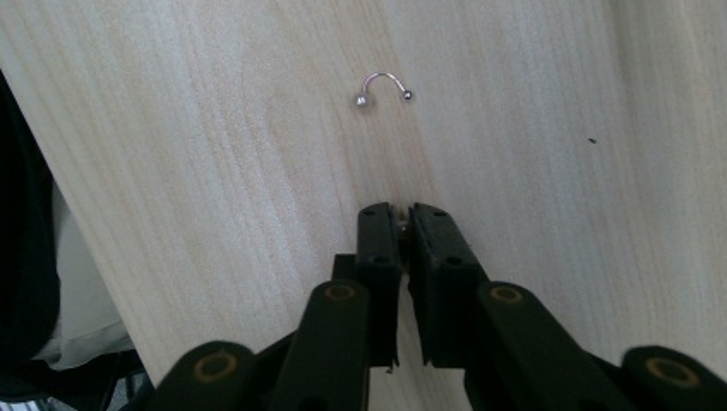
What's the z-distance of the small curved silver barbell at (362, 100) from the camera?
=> About 10.2 cm
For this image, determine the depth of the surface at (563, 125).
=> About 10.2 cm
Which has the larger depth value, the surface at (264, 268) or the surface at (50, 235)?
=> The surface at (50, 235)
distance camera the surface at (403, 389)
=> About 12.0 cm
